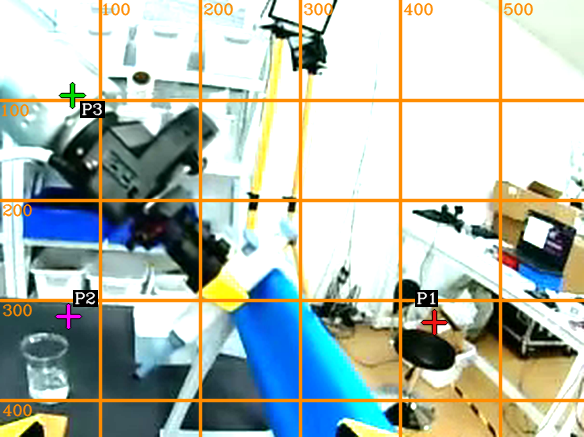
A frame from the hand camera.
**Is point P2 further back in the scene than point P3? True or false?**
true

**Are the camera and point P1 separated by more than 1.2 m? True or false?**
true

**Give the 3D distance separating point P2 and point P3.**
roughly 0.56 m

